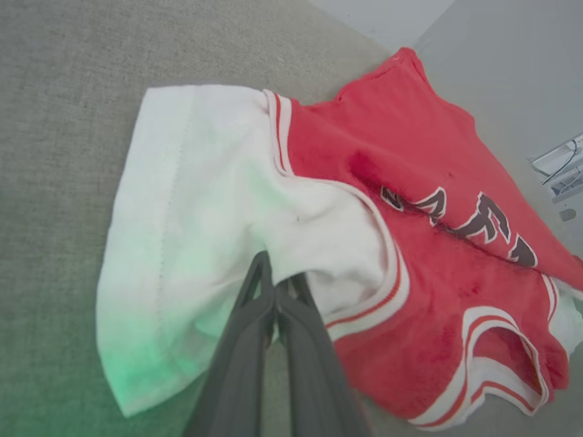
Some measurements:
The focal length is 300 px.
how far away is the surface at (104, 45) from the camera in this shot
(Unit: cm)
13 centimeters
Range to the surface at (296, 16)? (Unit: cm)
24 centimeters
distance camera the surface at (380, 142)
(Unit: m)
0.20 meters
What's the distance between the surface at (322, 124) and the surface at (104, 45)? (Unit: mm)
111 millimeters
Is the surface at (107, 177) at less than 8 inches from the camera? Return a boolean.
true
